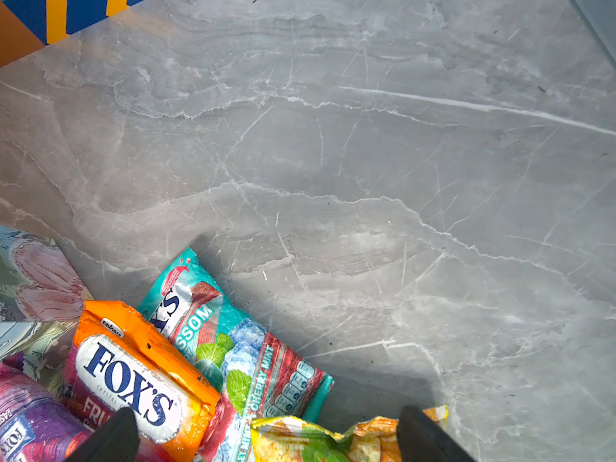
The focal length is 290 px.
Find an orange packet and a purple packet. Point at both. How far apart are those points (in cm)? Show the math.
Orange packet: at (126, 368), depth ≈ 20.9 cm
Purple packet: at (36, 432), depth ≈ 18.4 cm
Gap in the image plane ≈ 5.2 cm
Depth gap = 20.9 - 18.4 = 2.5 cm
Distance = sqrt(gap in the image plane^2 + depth gap^2) = sqrt(5.2^2 + 2.5^2) = 5.8 cm
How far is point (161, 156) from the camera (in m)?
0.294
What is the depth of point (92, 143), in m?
0.317
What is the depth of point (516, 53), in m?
0.241
